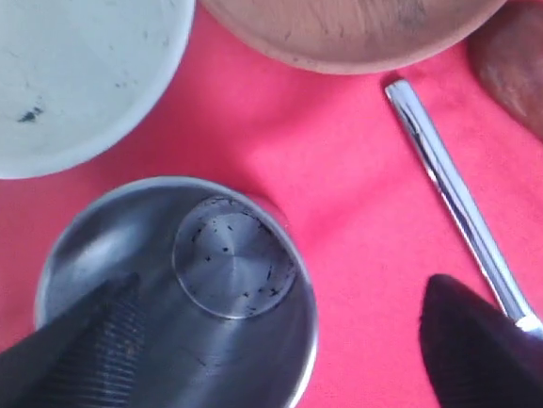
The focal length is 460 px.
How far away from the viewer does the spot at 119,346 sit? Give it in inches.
Maybe 4.0 inches.
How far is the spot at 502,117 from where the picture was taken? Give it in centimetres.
Roughly 18.3 centimetres from the viewpoint.
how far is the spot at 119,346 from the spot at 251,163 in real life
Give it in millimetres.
Around 110 millimetres.
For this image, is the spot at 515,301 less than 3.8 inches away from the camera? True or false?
false
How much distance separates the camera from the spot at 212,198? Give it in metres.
Roughly 0.201 metres.
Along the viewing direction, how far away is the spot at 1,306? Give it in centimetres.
It's roughly 22.0 centimetres from the lens.
